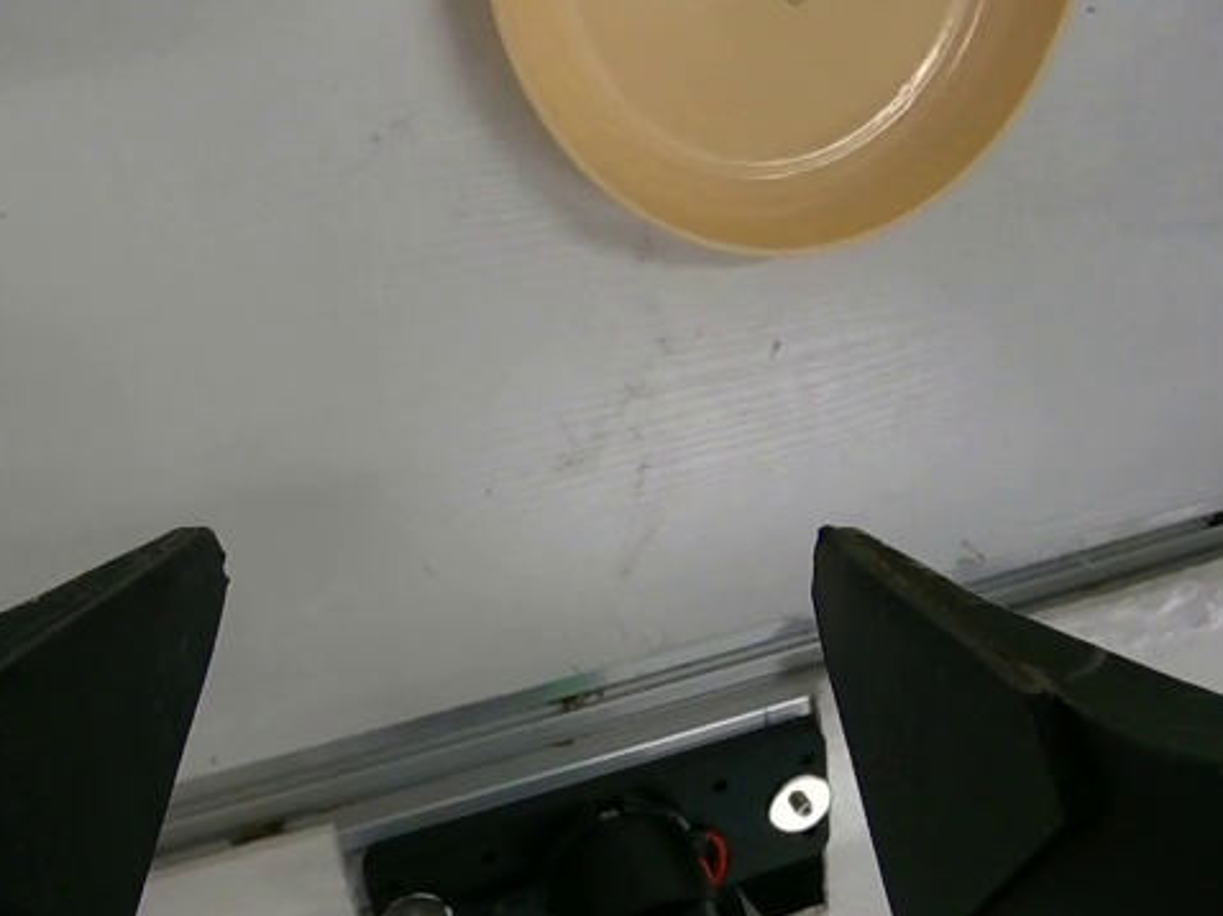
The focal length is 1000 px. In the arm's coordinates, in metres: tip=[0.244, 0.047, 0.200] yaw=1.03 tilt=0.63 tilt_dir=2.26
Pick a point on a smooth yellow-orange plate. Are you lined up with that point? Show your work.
Smooth yellow-orange plate: at (773, 19)
Where the gripper would land, going straight down: (390, 324)
Gap right in the image ~ 0.126 m
Gap up in the image ~ 0.095 m
Image right, in the arm's axes = (cos(yaw), sin(yaw)) = (cos(1.03), sin(1.03)) = (0.515, 0.857)
Image up, in the arm's axes = (-sin(yaw), cos(yaw)) = (-0.857, 0.515)
Move = gap right * image right + gap up * image up = 0.126 * (0.515, 0.857) + 0.095 * (-0.857, 0.515) = (-0.017, 0.157) m
New position = tip + move = (0.244, 0.047) + (-0.017, 0.157) = (0.227, 0.204) m
Distance to move = sqrt((-0.017)**2 + 0.157**2) = 0.158 m
Lined up (within 0.02 m)? 0.158 >= 0.02, so no
